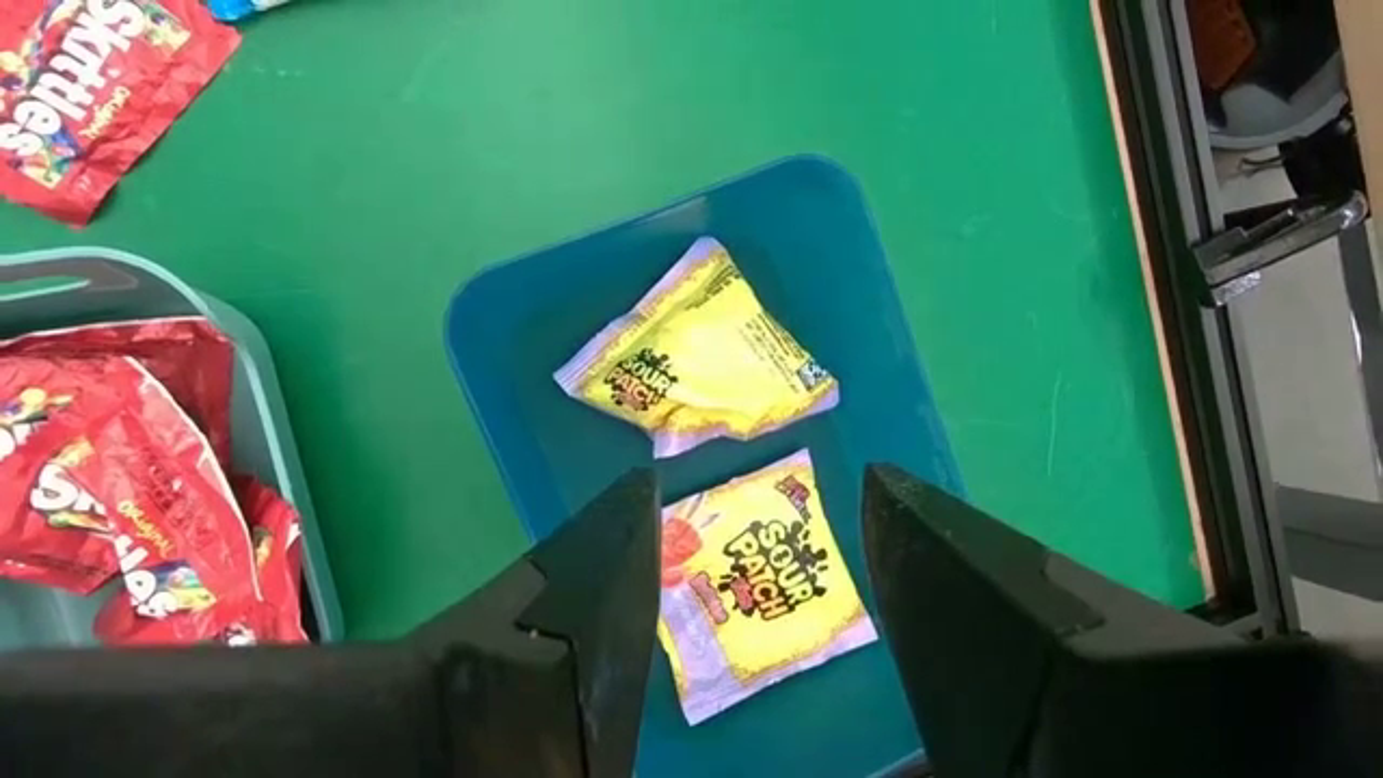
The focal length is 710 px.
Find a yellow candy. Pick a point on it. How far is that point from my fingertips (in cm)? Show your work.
Where the fingertips would meet: at (756, 507), depth ≈ 10.9 cm
Yellow candy: at (694, 368), depth ≈ 23.4 cm
Ahead = object depth - fingertip depth = 23.4 - 10.9 = 12.5 cm
Right of the fingertips ≈ -0.8 cm
Down from the fingertips ≈ -2.5 cm
Straight-line distance = sqrt(ahead^2 + right^2 + down^2) = sqrt(12.5^2 + (-0.8)^2 + (-2.5)^2) = 12.8 cm
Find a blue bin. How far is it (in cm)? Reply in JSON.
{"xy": [824, 725], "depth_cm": 27.9}
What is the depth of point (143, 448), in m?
0.20
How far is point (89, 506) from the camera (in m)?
0.20
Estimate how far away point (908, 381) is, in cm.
21.4
